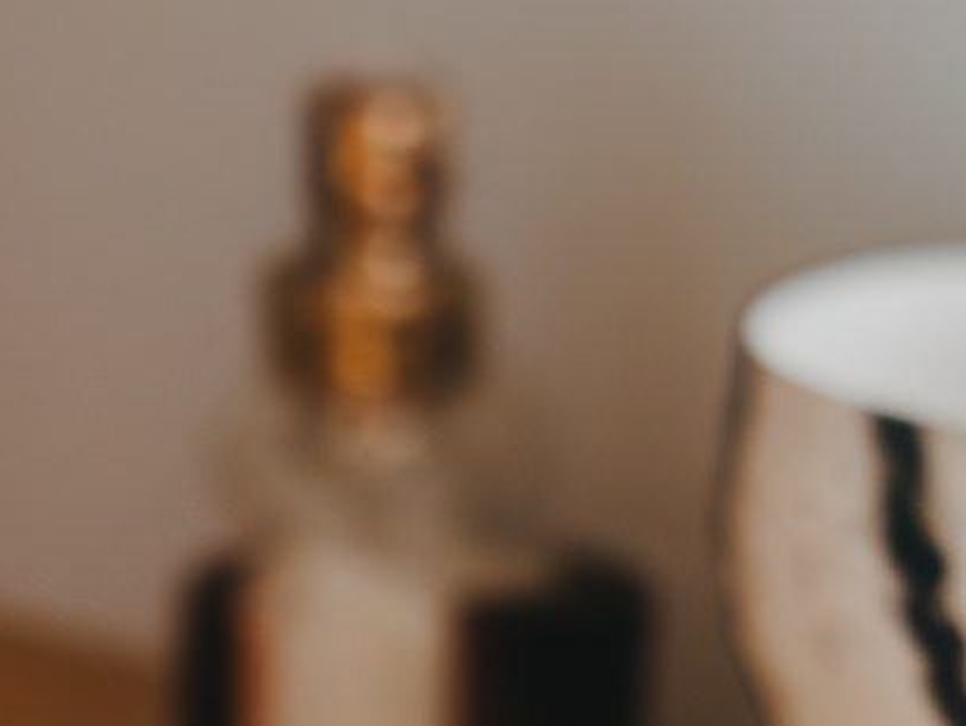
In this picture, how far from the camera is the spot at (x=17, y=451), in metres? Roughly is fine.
1.04 metres, roughly.
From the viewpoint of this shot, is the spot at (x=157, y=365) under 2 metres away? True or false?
True.
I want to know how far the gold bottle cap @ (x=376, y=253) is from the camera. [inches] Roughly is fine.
34 inches, roughly.
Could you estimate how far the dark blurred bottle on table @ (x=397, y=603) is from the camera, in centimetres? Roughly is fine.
Somewhere near 84 centimetres.
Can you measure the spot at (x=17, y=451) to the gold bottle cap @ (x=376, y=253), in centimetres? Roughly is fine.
About 20 centimetres.
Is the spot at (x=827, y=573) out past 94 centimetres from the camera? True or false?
False.
